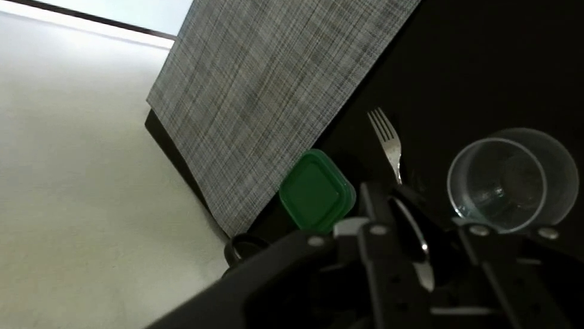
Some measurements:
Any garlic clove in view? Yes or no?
No
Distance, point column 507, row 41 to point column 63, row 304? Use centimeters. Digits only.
53
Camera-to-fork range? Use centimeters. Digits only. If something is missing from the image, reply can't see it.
49
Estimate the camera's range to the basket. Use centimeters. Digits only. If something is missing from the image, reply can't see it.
can't see it
